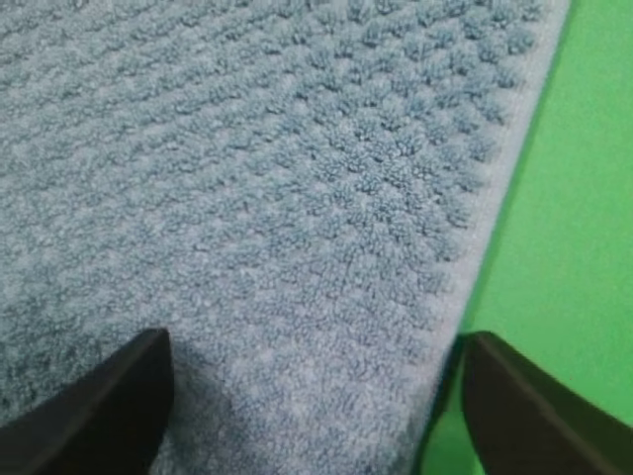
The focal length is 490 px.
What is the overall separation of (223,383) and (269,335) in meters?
0.017

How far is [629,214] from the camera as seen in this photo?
12.4 cm

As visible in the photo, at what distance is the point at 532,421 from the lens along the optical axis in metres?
0.083

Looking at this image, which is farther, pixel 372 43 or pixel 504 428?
pixel 372 43

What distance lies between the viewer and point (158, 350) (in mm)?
106

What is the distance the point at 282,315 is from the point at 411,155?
2.11 inches

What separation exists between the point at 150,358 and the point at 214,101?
0.067 meters

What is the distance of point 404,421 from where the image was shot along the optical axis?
0.126 meters

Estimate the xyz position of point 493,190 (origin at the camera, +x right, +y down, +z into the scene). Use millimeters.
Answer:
(45, -9, 125)

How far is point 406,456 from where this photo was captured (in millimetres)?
126

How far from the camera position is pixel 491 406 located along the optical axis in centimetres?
9.9

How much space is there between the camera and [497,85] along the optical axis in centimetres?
12.5

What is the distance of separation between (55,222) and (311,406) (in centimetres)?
8.4

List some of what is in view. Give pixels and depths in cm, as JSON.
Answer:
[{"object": "table", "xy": [585, 198], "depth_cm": 12.5}, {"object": "towel", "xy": [277, 179], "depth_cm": 12.8}]

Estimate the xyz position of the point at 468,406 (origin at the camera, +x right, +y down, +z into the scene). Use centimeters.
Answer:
(3.4, 4.0, 11.0)

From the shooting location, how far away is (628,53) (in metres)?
0.124

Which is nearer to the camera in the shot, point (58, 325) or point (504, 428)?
point (504, 428)
